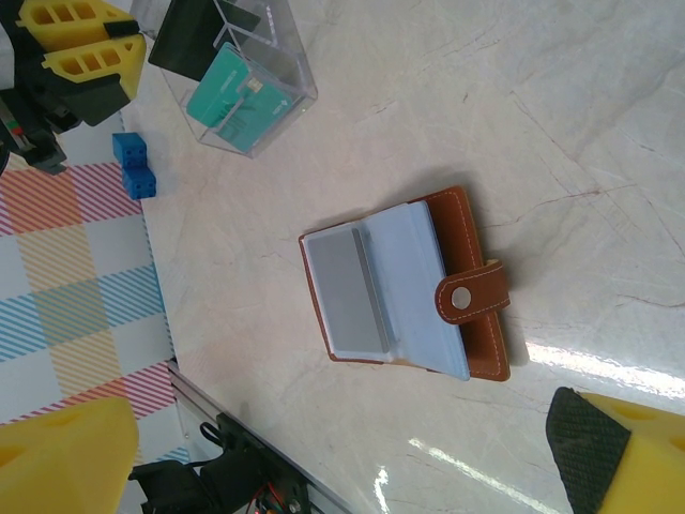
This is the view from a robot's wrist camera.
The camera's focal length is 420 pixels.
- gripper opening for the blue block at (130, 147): 4.2 centimeters
